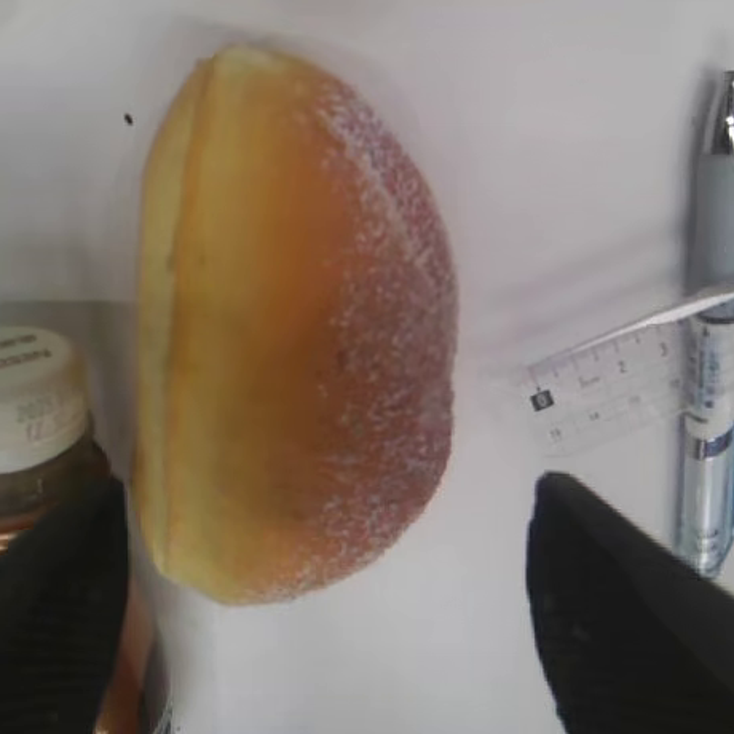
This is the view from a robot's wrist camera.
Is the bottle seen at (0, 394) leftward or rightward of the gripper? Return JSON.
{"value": "left"}
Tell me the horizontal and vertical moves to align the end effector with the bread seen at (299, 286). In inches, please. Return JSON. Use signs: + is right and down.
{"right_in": -0.2, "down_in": -1.4}
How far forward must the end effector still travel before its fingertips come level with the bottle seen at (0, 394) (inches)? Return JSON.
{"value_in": 1.2}
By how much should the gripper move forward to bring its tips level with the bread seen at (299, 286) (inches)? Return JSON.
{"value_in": 0.6}
